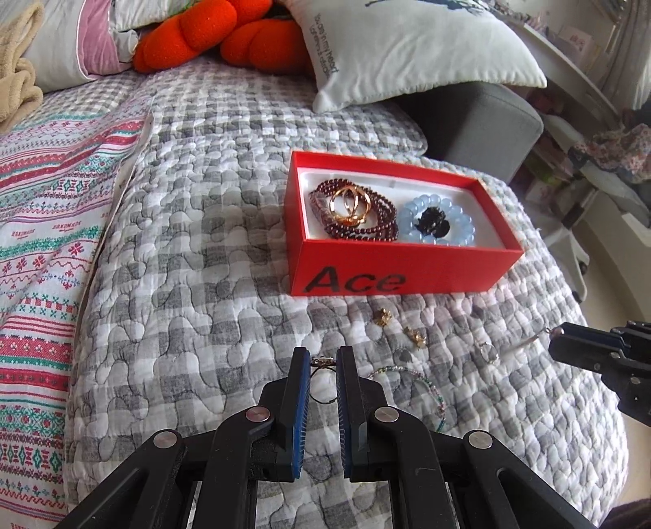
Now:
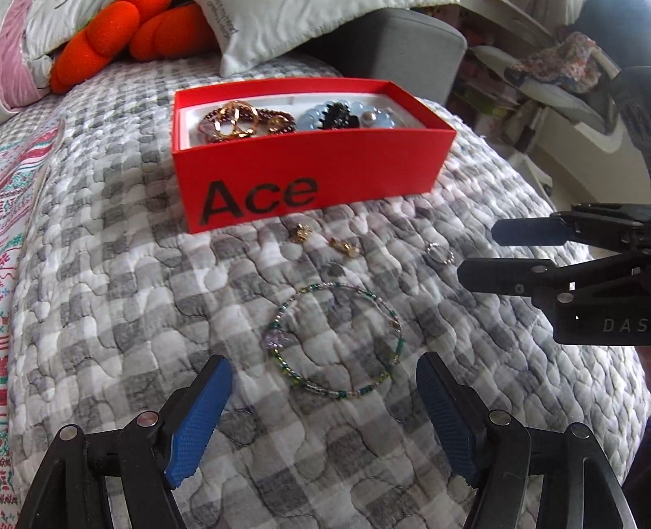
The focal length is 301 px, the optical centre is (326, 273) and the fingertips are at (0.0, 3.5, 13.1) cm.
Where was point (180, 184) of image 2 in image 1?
[299, 261]
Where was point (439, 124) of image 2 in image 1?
[513, 243]
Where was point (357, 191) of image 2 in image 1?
[433, 286]
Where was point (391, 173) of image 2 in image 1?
[462, 275]
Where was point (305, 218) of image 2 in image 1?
[387, 302]
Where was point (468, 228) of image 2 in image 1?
[509, 331]
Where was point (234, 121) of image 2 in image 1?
[351, 209]
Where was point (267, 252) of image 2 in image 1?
[355, 330]
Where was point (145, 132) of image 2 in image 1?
[244, 165]
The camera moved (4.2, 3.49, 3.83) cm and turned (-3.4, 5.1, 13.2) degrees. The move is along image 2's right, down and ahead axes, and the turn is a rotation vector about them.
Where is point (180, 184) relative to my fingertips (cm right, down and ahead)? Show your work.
Same point in image 1: (299, 261)
Lens distortion: too large to triangulate
Depth ≈ 13.7 cm
Right of the camera ≈ -7.5 cm
Down from the camera ≈ -4.6 cm
From the fingertips = (right, down, depth) - fingertips = (-7.5, -4.6, 13.7) - (0.0, 3.5, 13.1) = (-7.5, -8.1, 0.6) cm
Is that point where the fingertips would close? no
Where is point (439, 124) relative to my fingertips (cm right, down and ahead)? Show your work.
Same point in image 1: (513, 243)
Lens distortion: too large to triangulate
Depth ≈ 19.0 cm
Right of the camera ≈ 8.3 cm
Down from the camera ≈ -11.0 cm
From the fingertips = (right, down, depth) - fingertips = (8.3, -11.0, 19.0) - (0.0, 3.5, 13.1) = (8.3, -14.5, 5.9) cm
Is that point where the fingertips would close? no
